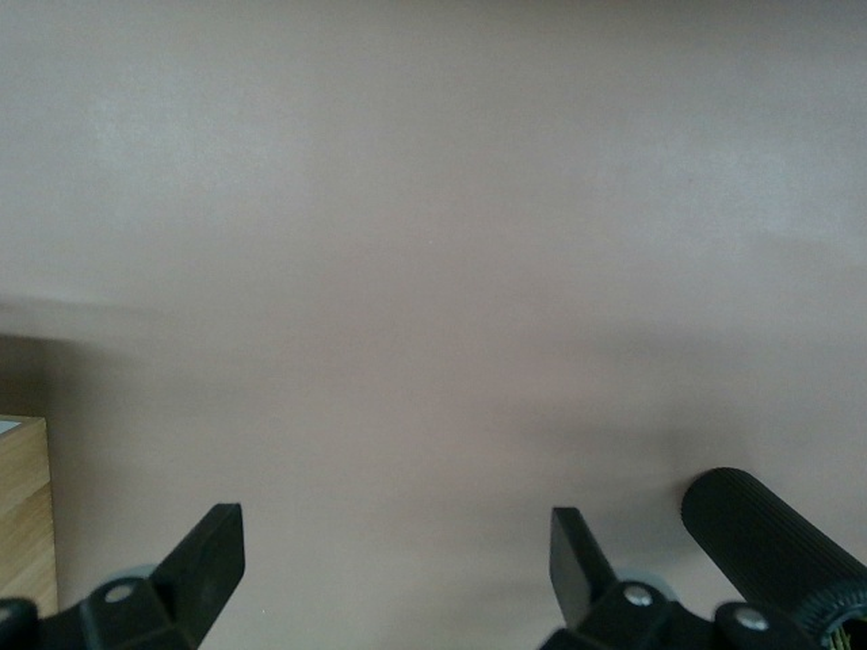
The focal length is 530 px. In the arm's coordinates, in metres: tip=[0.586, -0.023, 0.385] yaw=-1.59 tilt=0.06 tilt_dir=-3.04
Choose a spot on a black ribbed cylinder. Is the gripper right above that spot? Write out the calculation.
Black ribbed cylinder: at (767, 540)
Where the gripper would land: (419, 320)
Error right in the picture ≈ 0.309 m
Error up in the picture ≈ -0.187 m
Picture right, in the arm's axes = (cos(yaw), sin(yaw)) = (cos(-1.59), sin(-1.59)) = (-0.019, -1.000)
Picture up, in the arm's axes = (-sin(yaw), cos(yaw)) = (1.000, -0.019)
Move = error right × picture right + error up × picture up = 0.309 × (-0.019, -1.000) + (-0.187) × (1.000, -0.019) = (-0.193, -0.305) m
New position = tip + move = (0.586, -0.023) + (-0.193, -0.305) = (0.393, -0.328) m
Length of the move = √((-0.193)² + (-0.305)²) = 0.361 m
Lined up (within 0.02 m)? 0.361 ≥ 0.02, so no
